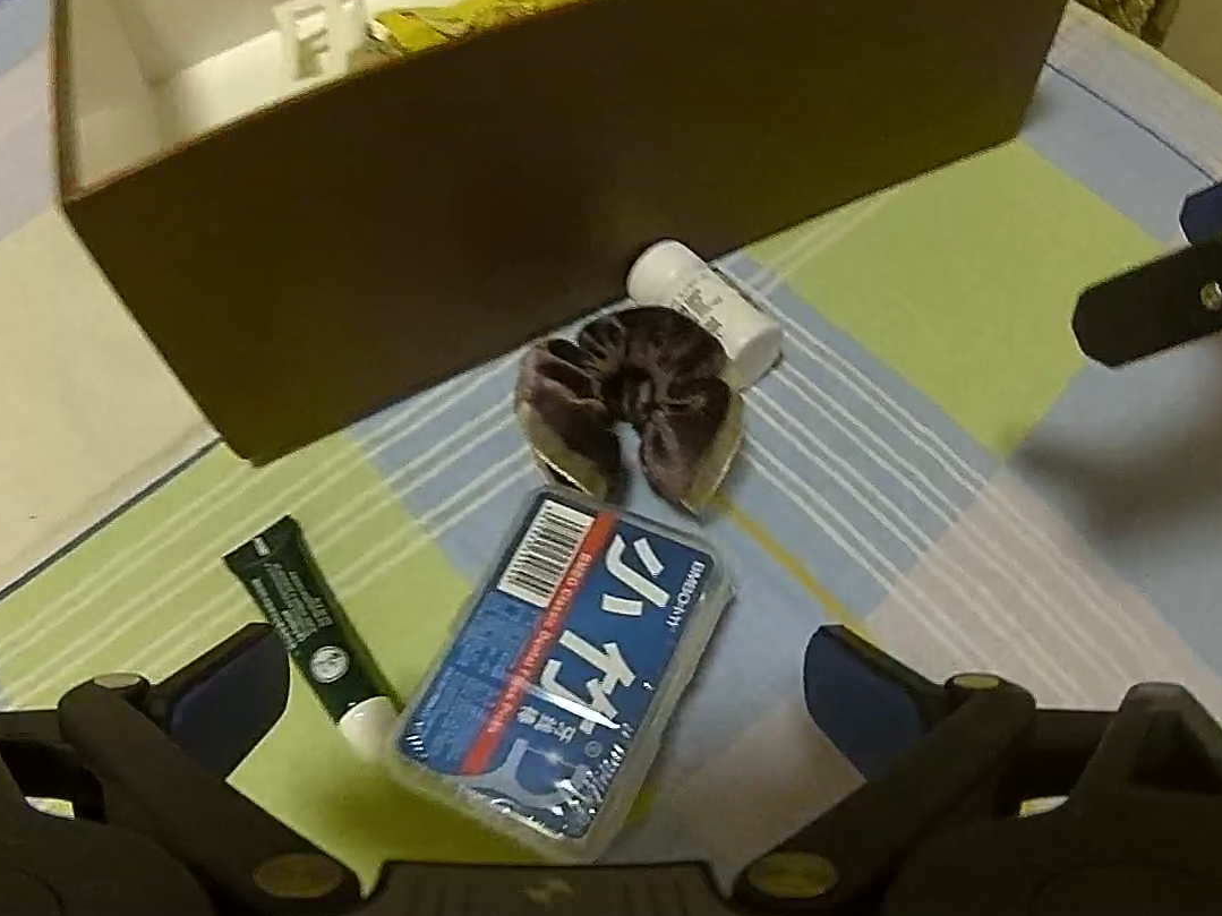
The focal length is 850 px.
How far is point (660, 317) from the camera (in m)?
0.236
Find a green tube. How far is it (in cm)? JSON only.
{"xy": [276, 567], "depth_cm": 23.3}
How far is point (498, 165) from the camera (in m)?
0.206
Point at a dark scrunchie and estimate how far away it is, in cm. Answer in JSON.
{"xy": [648, 368], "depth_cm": 22.8}
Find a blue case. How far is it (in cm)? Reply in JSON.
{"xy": [540, 716], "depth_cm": 18.3}
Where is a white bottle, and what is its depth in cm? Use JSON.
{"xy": [673, 276], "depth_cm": 25.3}
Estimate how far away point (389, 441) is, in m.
0.261
